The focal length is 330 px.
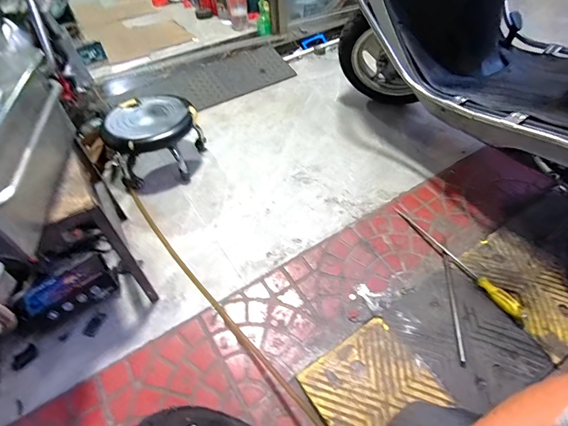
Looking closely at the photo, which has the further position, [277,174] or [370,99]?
[370,99]

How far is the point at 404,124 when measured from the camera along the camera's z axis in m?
1.367

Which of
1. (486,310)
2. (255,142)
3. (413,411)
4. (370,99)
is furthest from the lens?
(370,99)

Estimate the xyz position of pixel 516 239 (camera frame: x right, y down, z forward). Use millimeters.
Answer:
(664, 76, 953)

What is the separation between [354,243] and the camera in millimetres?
957

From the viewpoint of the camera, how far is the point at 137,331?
0.799m

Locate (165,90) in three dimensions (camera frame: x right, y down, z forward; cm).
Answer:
(-55.5, -57.2, 151.5)

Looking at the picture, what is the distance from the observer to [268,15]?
6.176 feet

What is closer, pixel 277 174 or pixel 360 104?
pixel 277 174

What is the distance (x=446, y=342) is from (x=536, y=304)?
269 millimetres

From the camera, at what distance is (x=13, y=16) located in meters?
0.680

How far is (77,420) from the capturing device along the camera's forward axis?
688mm

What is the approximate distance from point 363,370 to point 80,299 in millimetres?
696

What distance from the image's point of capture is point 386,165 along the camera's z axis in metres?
1.163

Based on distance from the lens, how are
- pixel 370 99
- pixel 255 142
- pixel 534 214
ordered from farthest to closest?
pixel 370 99 > pixel 255 142 > pixel 534 214

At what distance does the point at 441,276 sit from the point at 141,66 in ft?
5.614

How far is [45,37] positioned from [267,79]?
1129mm

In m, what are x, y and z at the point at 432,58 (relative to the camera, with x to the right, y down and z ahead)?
(0.444, -0.461, 0.989)

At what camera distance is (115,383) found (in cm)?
72.4

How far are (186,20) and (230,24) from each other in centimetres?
34.2

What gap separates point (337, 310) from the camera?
2.747 feet

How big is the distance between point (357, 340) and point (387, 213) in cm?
41.2

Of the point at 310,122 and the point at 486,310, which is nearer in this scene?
the point at 486,310
